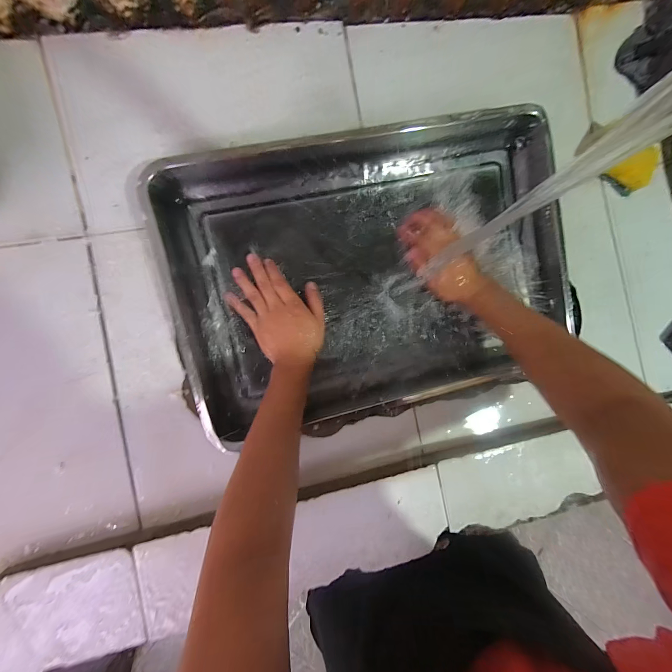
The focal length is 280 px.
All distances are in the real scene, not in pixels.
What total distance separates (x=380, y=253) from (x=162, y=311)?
327 millimetres

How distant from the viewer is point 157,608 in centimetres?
34.8

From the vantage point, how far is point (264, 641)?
24.0 centimetres

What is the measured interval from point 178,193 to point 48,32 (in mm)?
248

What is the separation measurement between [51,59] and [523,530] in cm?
193.7

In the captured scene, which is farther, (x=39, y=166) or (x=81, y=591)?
(x=39, y=166)

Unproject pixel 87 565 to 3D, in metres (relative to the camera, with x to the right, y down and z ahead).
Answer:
(-0.303, 0.280, 0.348)

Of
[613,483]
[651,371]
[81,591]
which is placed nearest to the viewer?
[613,483]

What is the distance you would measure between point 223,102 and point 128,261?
0.261 meters

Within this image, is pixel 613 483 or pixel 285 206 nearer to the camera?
pixel 613 483

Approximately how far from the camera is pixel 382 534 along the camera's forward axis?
38.2 cm

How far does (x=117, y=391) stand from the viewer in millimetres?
376

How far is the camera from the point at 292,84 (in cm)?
41.7

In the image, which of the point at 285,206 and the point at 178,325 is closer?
the point at 178,325

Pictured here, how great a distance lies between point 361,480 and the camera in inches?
15.22

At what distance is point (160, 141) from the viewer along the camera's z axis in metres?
0.396

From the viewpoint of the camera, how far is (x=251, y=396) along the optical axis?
43.1 centimetres

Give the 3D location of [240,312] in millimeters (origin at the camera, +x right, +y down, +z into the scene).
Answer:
(-142, -35, 420)

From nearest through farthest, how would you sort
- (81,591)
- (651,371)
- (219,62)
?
(81,591) < (219,62) < (651,371)

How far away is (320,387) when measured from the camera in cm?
42.9

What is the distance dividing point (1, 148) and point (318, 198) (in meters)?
0.428

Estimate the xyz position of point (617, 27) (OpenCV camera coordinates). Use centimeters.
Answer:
(45.3, -49.6, 45.9)

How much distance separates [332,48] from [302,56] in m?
0.046
